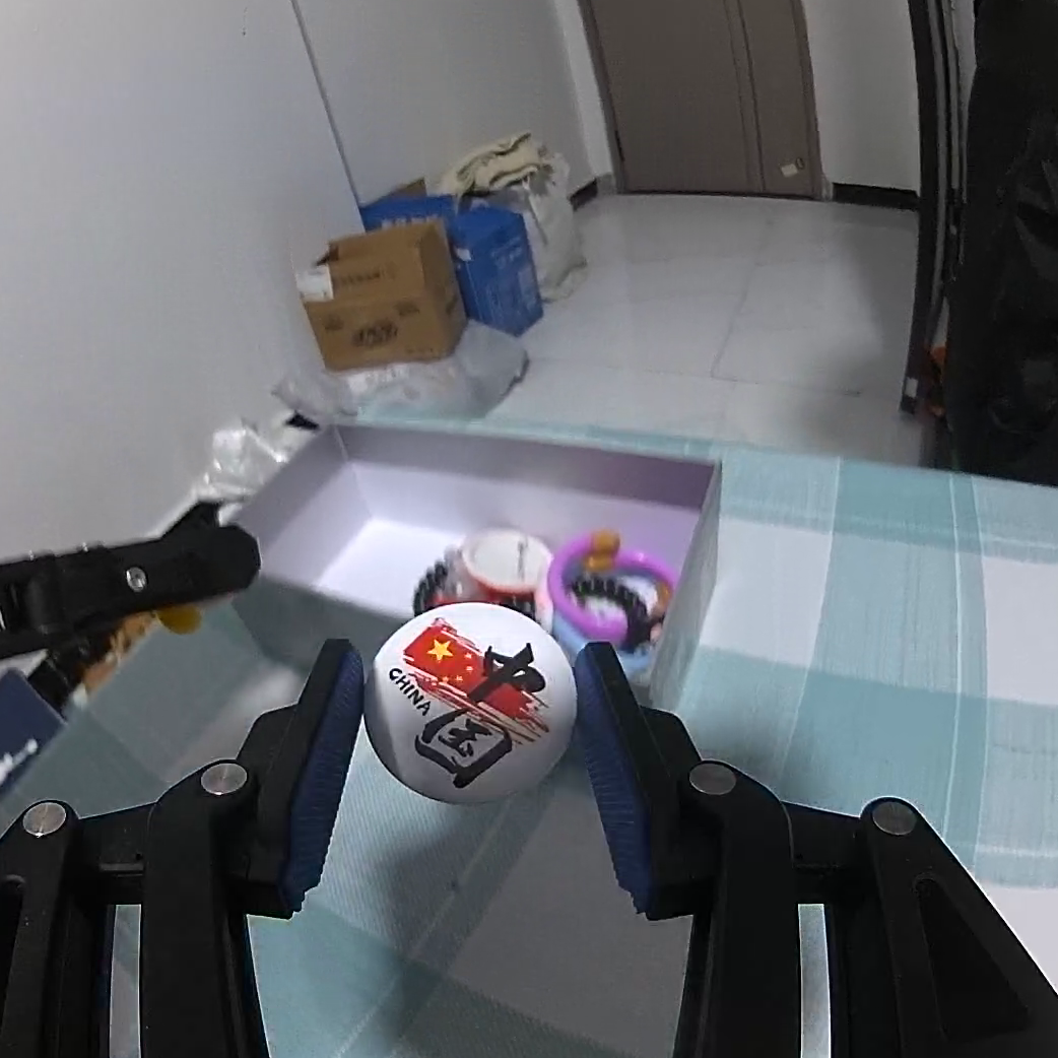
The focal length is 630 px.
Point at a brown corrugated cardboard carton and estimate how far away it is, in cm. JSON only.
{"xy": [384, 295], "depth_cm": 108.1}
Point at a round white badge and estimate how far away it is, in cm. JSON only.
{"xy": [468, 695], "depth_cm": 11.7}
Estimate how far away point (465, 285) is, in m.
1.26
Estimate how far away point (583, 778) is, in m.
0.19
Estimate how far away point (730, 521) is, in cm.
26.9
